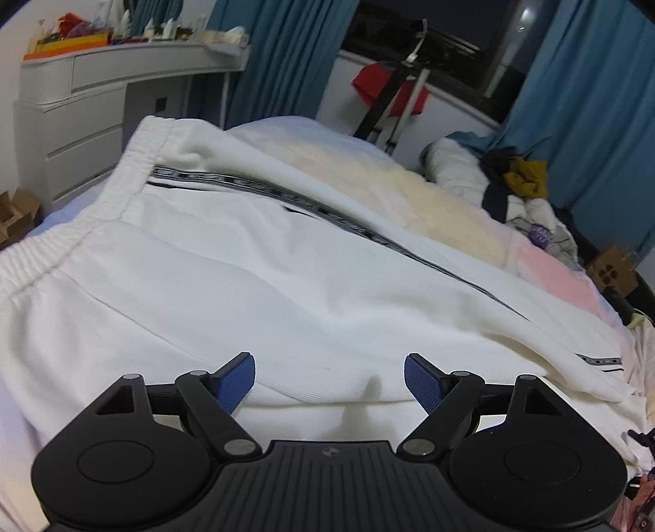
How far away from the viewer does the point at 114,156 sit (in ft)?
3.272

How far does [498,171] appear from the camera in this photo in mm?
1173

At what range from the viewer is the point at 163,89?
144.9cm

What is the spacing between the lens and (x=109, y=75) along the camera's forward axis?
2.355ft

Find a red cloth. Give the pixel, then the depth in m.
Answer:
(374, 82), 1.264 m

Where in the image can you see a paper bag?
[614,274]

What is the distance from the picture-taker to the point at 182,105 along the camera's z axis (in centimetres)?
170.0

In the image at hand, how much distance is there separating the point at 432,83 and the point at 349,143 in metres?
1.256

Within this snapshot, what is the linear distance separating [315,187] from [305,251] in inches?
3.10

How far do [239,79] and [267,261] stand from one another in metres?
1.870

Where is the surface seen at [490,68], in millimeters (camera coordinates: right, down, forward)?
(952, -1247, 1271)

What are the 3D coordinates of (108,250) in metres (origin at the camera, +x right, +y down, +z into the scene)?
(-0.175, -0.026, 0.202)

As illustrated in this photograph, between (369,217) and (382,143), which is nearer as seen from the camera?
(369,217)

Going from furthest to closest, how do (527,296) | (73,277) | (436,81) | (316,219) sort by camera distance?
1. (436,81)
2. (527,296)
3. (316,219)
4. (73,277)

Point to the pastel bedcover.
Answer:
(409,184)

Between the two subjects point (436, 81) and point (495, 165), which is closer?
point (495, 165)

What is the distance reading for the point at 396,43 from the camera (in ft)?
4.475

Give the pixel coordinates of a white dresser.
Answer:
(82,102)

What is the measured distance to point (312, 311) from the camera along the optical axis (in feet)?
0.860

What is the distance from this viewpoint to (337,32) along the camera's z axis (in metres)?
1.284

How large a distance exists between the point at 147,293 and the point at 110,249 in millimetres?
60
